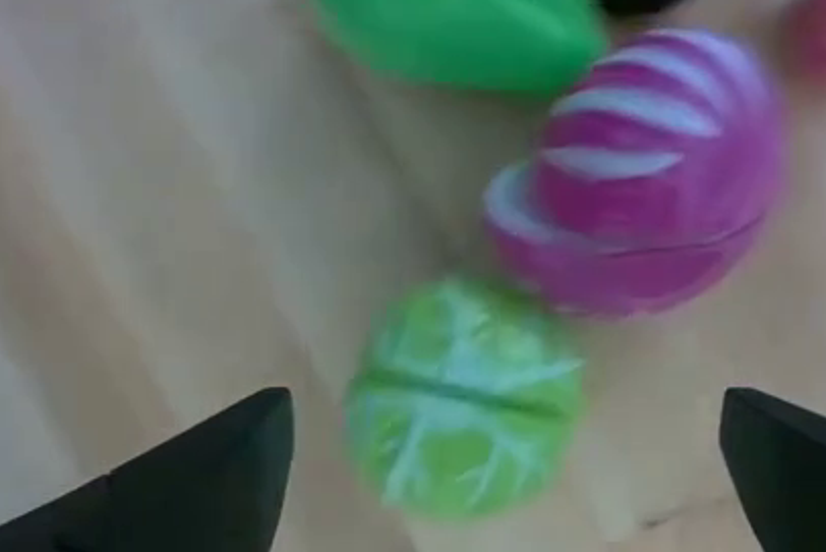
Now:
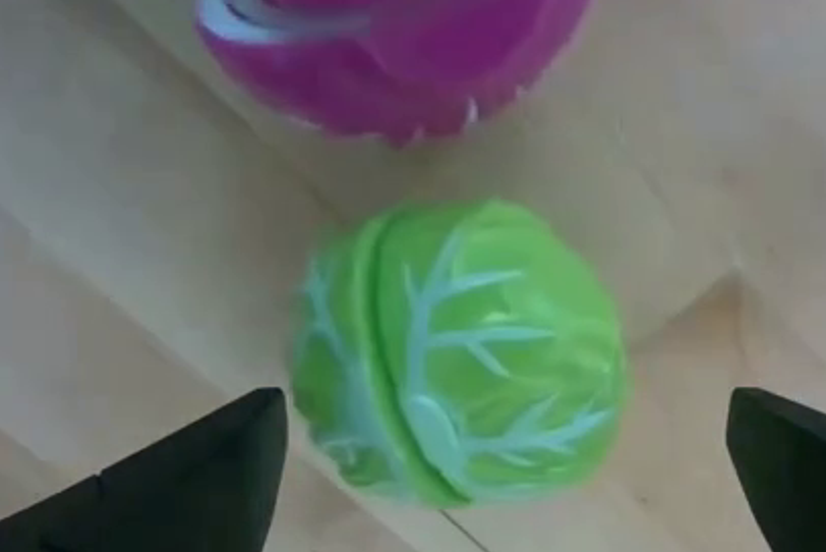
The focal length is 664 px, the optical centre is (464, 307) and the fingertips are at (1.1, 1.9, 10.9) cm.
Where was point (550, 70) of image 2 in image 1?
[687, 305]
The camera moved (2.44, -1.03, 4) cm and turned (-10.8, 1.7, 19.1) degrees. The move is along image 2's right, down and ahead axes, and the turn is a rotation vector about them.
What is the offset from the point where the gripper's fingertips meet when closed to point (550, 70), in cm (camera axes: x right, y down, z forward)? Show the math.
Match in image 1: (687, 305)
Lens distortion: small
With the camera's turn undone = (687, 305) rotated by (10.8, -1.7, -19.1) degrees = (638, 109)
Shift in x = 638 − 550 = 88 px
Pixels from centre = 638 − 464 = 174 px
Depth = (focal length × move right − pixels from centre × move ahead) ÷ shift = (664 × 2.44 − 174 × 4) ÷ 88 = (1620.16 − 696) ÷ 88 = 924.16 ÷ 88 = 10.5 cm
Right of the camera = (x − centre x) × depth ÷ focal length = (550 − 464) × 10.5 ÷ 664 = 1.4 cm
Down from the camera = (y − centre y) × depth ÷ focal length = (70 − 307) × 10.5 ÷ 664 = -3.7 cm
From the fingertips = (right, down, depth) − fingertips = (1.4, -3.7, 10.5) − (1.1, 1.9, 10.9) = (0.3, -5.6, -0.4) cm
Would closing now pinch that exact spot? no
